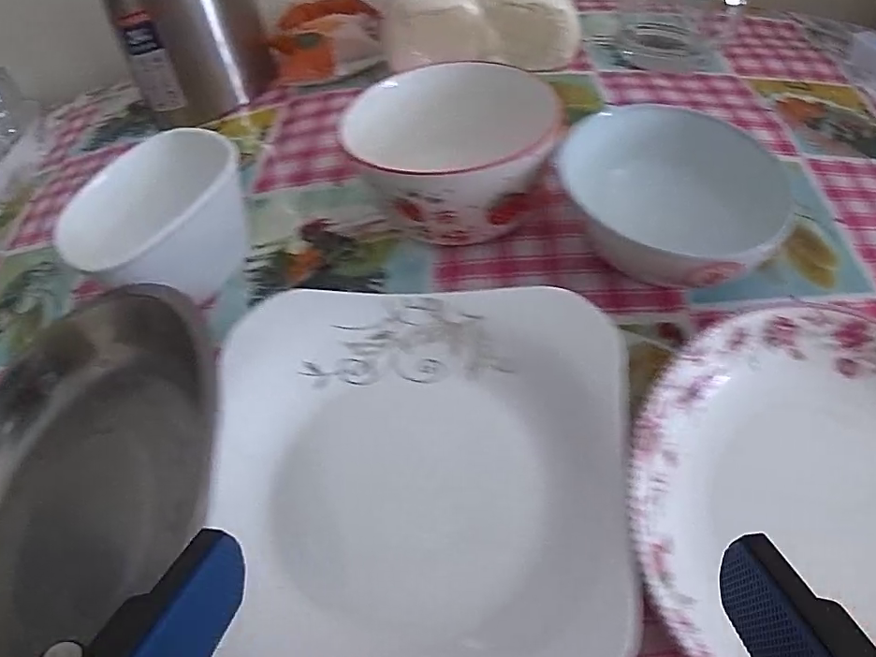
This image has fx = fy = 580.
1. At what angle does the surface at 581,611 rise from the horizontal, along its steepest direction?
33 degrees
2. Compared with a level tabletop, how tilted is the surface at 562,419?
40 degrees
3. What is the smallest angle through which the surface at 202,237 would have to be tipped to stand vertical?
14 degrees
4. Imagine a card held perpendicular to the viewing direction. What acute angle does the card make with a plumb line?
51 degrees
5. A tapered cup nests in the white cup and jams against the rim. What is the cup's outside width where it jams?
0.106m
